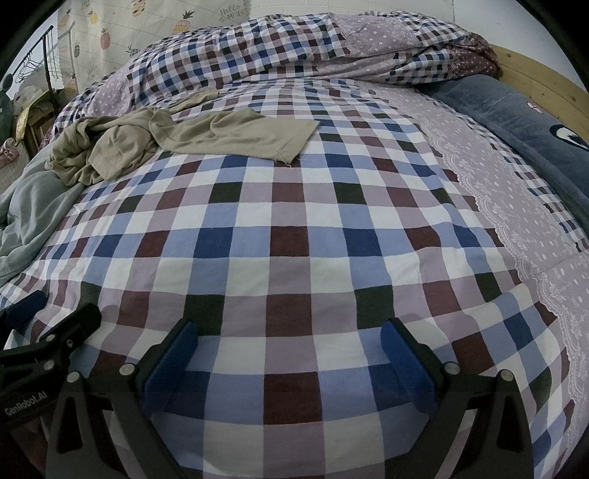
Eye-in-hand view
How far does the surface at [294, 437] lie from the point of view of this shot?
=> ~7.8 centimeters
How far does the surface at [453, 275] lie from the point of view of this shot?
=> ~12.8 centimeters
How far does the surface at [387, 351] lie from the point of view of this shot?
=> ~9.8 centimeters
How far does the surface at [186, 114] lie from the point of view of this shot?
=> ~34.8 centimeters
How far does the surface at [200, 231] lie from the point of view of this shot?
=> ~14.8 centimeters
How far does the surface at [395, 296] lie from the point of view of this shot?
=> ~12.3 centimeters
